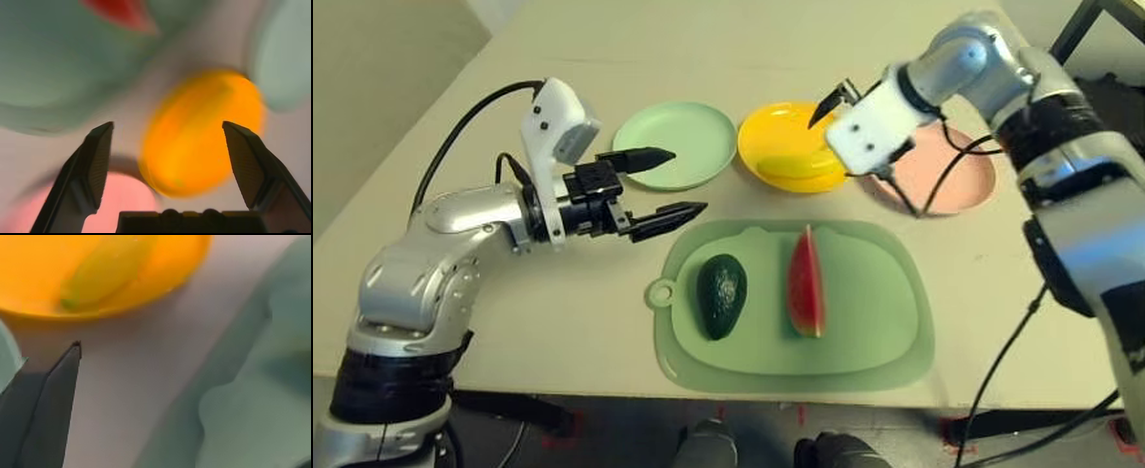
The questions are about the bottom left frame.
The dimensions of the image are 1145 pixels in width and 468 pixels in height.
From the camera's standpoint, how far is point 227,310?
0.30m

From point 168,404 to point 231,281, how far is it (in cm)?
10.9

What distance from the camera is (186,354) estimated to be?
282 millimetres

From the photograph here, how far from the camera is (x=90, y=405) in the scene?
0.26 metres

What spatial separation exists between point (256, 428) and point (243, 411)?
1.2 centimetres

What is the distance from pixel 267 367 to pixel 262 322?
3.7 cm

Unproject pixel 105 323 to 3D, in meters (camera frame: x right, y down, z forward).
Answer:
(-0.031, -0.018, 0.301)

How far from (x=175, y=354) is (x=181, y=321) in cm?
2.7

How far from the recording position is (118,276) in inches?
12.06

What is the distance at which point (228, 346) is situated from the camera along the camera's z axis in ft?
0.93

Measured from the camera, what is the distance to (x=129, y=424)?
25.2 centimetres

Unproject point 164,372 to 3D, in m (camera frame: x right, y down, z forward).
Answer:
(0.005, 0.012, 0.274)

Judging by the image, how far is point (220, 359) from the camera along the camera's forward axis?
277mm

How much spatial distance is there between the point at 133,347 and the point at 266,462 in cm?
10.4

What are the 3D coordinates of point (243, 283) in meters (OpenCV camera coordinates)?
(0.059, -0.046, 0.321)

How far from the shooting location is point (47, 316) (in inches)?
11.32

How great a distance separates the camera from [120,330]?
0.30 meters
